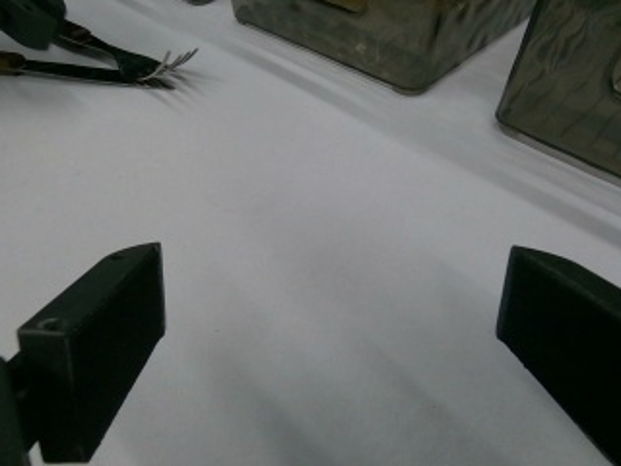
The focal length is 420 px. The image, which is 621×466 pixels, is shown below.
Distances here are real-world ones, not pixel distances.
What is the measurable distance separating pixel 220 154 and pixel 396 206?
0.085m

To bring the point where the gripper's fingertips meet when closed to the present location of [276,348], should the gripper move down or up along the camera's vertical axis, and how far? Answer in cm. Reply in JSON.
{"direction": "down", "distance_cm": 3.0}

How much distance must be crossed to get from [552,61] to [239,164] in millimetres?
131

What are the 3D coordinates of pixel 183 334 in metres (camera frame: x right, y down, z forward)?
(-0.042, 0.034, 0.138)

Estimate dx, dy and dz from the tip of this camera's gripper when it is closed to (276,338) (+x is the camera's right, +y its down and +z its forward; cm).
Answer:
(-1.4, 2.8, 2.4)

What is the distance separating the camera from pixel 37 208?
178 mm

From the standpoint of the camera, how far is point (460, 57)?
226mm

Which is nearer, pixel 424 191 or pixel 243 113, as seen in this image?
pixel 424 191

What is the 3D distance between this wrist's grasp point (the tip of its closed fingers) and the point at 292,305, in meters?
0.037

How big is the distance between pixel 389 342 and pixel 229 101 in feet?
0.496

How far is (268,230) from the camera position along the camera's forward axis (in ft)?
0.541

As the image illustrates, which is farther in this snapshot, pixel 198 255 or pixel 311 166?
pixel 311 166

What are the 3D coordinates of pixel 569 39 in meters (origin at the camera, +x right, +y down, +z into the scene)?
(0.093, -0.070, 0.156)

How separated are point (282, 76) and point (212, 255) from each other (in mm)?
123

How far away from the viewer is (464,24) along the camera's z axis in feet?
0.685

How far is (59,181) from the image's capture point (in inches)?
7.42

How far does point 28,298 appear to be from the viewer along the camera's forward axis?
149 mm

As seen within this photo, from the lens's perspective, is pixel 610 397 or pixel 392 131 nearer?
pixel 610 397

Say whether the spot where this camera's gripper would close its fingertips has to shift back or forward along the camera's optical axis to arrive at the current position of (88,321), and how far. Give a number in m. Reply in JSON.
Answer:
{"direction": "back", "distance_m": 0.050}

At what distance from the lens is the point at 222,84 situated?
23.2 centimetres

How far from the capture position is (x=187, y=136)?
8.06 inches

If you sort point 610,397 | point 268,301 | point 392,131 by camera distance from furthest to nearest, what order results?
1. point 392,131
2. point 268,301
3. point 610,397

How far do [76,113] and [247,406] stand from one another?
0.188 metres

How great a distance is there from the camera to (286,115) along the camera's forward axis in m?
0.211

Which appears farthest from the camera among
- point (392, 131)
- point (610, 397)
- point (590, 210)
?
point (392, 131)

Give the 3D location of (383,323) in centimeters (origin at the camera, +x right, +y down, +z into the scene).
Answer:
(2.3, 2.9, 13.8)

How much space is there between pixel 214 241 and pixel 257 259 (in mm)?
20
